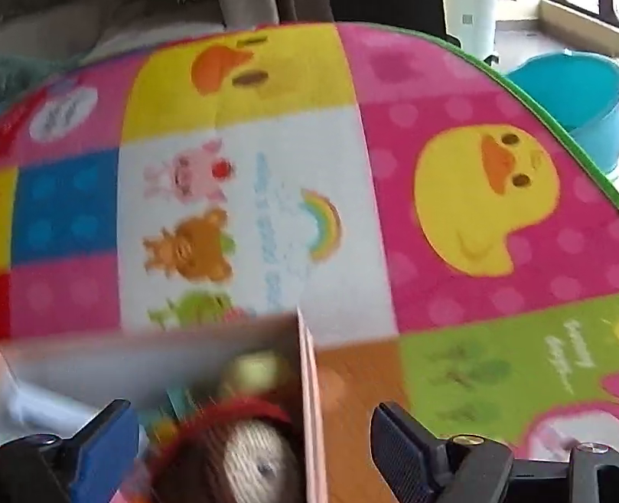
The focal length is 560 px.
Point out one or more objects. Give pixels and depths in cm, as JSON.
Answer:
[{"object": "teal basin", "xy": [578, 97], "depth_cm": 99.8}, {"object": "sofa", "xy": [61, 44], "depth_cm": 96.0}, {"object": "knitted doll", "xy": [245, 476], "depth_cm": 21.7}, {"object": "mat", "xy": [513, 311], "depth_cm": 36.7}]

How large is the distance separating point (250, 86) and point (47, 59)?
690 millimetres

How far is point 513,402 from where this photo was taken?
31.2 centimetres

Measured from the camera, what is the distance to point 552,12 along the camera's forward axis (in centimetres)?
294.5

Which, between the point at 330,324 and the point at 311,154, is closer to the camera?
the point at 330,324

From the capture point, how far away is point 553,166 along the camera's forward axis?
1.352 feet

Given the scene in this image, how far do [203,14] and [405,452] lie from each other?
0.882 metres

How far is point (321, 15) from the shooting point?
0.811 meters

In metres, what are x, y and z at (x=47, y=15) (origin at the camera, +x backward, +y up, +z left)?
(-0.982, 0.478, 0.509)

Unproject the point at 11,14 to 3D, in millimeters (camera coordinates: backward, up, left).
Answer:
(-1016, 515, 618)

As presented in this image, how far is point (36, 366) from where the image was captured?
0.311 m

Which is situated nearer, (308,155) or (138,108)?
(308,155)

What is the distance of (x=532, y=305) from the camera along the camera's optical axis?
0.367 m

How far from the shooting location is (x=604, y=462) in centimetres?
8.0

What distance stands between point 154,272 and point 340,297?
0.138m

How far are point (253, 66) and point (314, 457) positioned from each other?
1.186ft

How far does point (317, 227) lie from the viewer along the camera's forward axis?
412 millimetres

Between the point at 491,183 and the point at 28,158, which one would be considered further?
the point at 28,158
